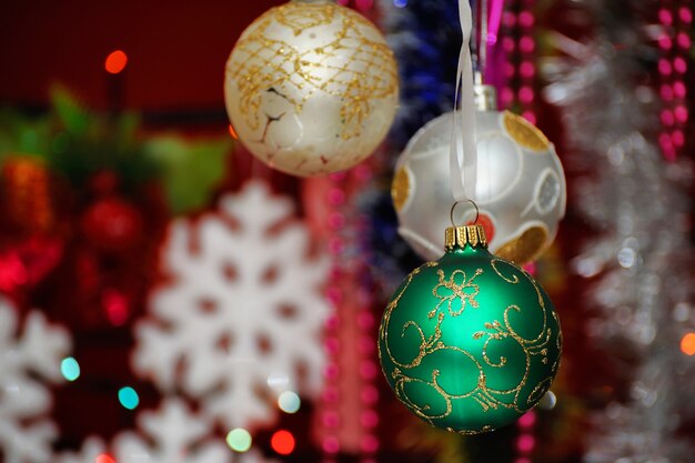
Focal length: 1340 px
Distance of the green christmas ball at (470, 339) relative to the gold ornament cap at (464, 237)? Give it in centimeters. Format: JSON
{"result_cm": 4.6}

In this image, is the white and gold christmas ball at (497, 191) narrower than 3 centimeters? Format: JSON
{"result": false}

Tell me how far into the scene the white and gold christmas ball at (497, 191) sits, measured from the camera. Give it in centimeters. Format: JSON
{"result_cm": 57.3}

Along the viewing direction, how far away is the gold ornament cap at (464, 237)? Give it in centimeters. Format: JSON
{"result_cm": 51.6}

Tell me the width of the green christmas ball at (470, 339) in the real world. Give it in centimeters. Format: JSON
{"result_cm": 6.8}

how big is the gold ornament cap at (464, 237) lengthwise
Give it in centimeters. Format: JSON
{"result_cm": 1.5}

